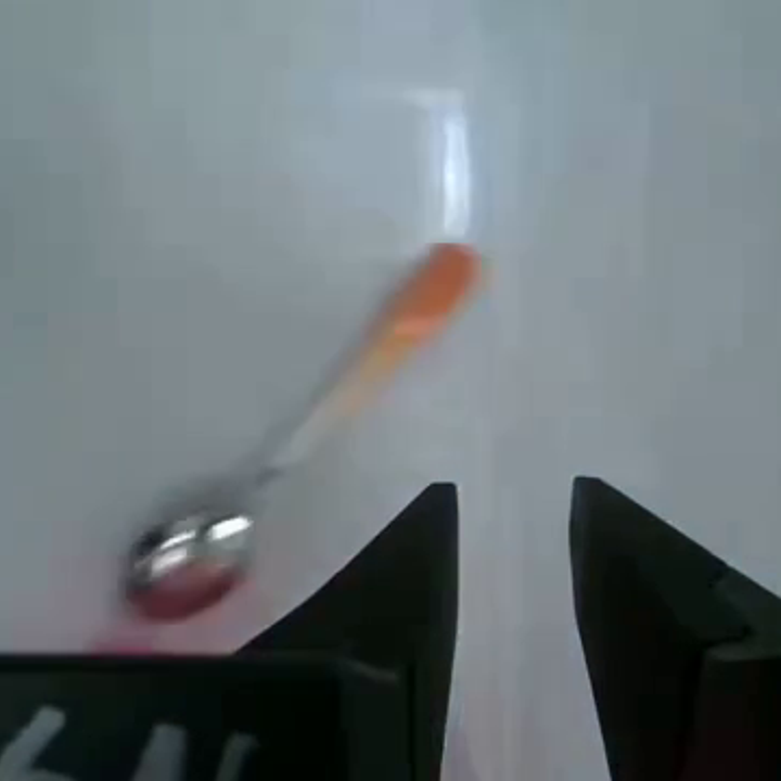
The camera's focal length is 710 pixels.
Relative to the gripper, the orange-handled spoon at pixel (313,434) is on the left.
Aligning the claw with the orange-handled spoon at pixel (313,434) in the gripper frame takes 52 millimetres left and 41 millimetres down.
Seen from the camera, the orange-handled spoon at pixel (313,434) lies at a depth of 236 millimetres.
